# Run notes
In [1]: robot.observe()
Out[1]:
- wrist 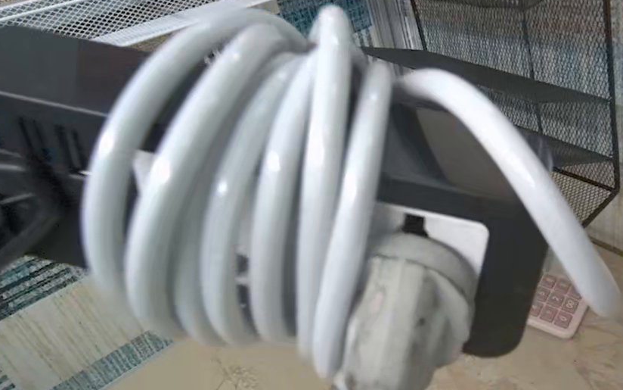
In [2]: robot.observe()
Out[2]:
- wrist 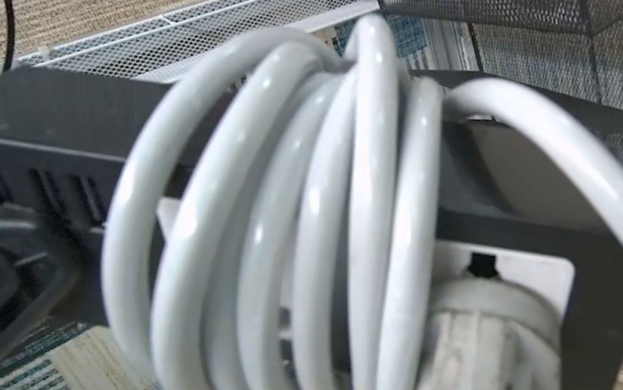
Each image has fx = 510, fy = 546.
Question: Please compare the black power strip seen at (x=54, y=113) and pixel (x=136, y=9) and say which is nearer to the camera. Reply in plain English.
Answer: the black power strip seen at (x=54, y=113)

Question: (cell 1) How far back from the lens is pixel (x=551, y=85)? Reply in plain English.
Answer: Pixel (x=551, y=85) sits about 0.57 m away.

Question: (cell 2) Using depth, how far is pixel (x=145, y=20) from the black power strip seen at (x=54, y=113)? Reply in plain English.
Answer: I get 0.50 m.

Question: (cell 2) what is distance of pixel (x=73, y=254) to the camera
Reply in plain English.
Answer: I'd estimate 0.15 m.

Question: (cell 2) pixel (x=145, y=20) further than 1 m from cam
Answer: nope

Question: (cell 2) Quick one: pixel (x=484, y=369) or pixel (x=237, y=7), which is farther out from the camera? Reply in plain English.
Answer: The more distant is pixel (x=237, y=7).

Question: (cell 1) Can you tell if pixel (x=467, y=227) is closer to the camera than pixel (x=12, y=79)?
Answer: yep

